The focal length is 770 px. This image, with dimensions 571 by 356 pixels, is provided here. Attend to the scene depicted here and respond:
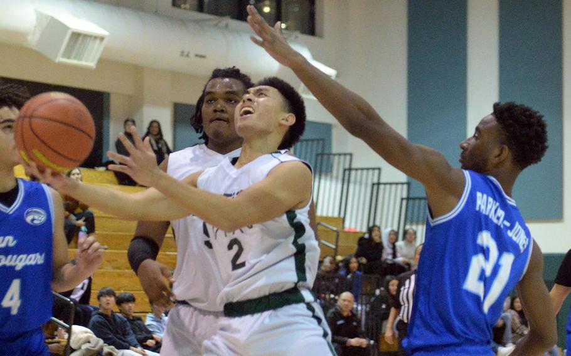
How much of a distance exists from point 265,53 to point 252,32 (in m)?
1.08

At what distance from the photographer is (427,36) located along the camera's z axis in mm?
16953

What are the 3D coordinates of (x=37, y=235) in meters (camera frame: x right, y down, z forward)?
(-1.10, 0.26, 3.42)

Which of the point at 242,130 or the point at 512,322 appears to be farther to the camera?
the point at 512,322

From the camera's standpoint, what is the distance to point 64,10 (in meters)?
11.7

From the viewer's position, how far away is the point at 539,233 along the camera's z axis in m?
15.0

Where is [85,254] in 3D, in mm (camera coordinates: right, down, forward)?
(-886, 337, 3418)

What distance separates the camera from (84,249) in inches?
135

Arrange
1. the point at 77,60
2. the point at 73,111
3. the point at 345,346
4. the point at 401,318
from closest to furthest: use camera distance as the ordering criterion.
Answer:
the point at 73,111
the point at 401,318
the point at 345,346
the point at 77,60

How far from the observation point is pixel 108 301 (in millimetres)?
7453

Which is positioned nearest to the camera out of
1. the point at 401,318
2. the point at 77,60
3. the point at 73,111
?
the point at 73,111

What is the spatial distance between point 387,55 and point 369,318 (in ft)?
27.3

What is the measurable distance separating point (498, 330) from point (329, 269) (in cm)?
320

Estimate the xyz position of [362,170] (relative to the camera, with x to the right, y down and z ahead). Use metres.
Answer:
(1.72, -0.18, 17.30)

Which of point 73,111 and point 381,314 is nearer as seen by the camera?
point 73,111

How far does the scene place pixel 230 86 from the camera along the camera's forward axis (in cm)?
403

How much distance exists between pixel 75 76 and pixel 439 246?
12.1m

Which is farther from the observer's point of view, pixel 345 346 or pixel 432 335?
pixel 345 346

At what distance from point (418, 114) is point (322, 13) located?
10.7ft

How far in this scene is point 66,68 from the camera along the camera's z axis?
14008mm

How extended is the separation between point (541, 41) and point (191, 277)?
13.1m

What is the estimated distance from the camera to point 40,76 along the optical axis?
1368 cm

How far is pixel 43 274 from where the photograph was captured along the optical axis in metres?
3.44
